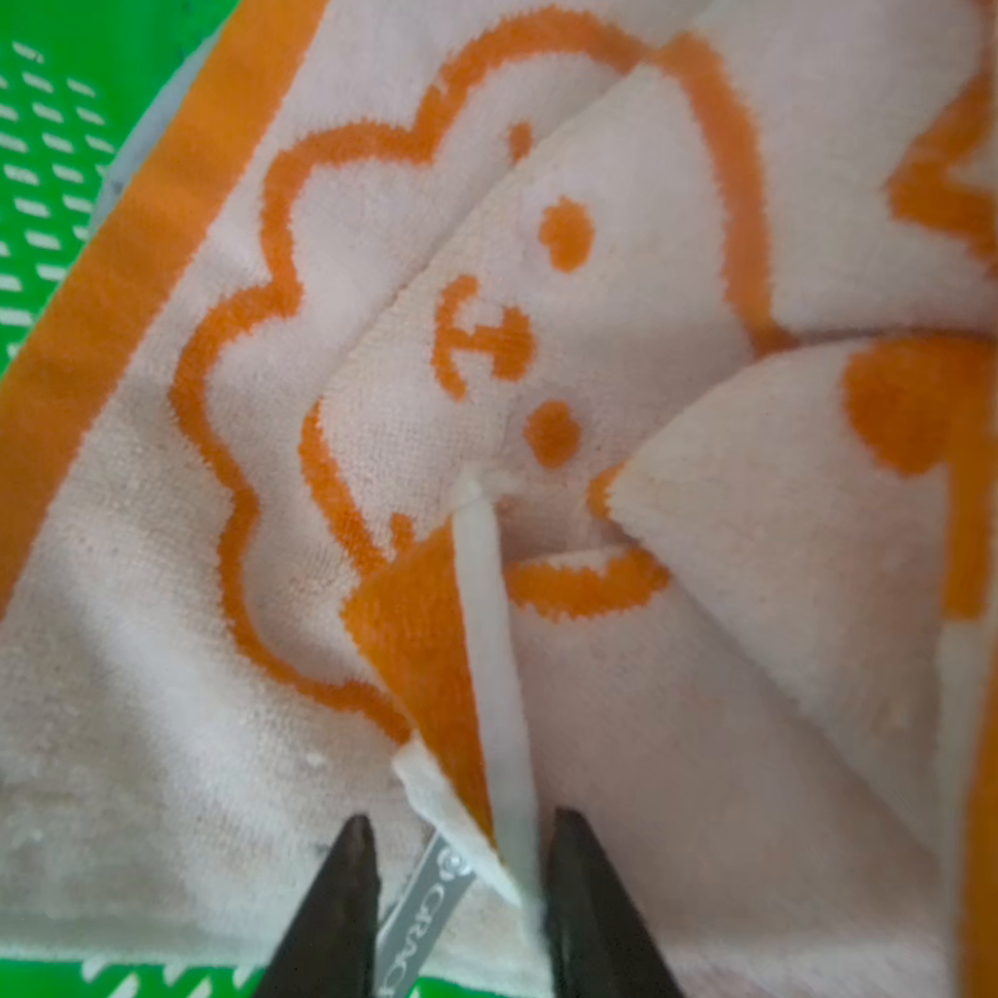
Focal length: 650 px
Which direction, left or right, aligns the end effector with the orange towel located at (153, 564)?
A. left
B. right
A

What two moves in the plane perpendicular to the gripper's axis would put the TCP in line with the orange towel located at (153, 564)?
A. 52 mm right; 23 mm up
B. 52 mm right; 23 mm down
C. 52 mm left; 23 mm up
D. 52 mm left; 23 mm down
C

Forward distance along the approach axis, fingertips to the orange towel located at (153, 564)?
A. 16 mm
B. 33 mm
B

